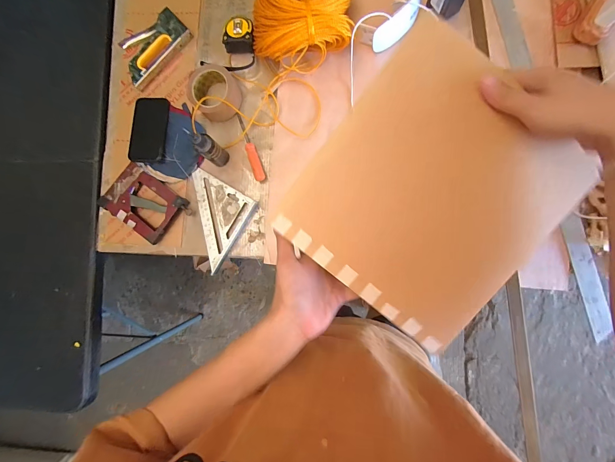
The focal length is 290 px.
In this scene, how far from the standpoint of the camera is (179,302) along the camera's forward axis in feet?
4.706

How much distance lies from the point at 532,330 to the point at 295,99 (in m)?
1.461

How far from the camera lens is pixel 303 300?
12.56 inches

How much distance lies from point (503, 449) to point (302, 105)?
0.629 m

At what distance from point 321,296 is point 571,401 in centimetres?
158.4

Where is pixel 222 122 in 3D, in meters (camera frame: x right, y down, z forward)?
(-0.191, -0.244, 0.653)

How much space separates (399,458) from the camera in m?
0.246

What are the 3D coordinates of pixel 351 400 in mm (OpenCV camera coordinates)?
(49, 185, 318)

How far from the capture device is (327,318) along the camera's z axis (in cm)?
33.6

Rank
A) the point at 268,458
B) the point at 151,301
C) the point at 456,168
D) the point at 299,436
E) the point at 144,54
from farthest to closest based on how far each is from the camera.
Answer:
the point at 151,301, the point at 144,54, the point at 456,168, the point at 299,436, the point at 268,458

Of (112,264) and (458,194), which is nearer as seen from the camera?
(458,194)

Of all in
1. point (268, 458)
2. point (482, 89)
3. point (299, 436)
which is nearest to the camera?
point (268, 458)

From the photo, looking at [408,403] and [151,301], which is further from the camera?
[151,301]

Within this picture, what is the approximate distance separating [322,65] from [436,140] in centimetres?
37.7

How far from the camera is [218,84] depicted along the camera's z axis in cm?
67.1

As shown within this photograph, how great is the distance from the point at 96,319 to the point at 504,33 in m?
1.127

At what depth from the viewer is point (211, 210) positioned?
2.105 ft

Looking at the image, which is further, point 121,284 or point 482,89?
point 121,284

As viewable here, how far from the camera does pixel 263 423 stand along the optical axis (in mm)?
282

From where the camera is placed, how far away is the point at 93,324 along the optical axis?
709 mm

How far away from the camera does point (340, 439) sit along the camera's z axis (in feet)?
0.878

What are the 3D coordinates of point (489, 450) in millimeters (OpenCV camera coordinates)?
(175, 211, 280)

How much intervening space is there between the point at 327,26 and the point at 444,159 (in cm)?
35.8
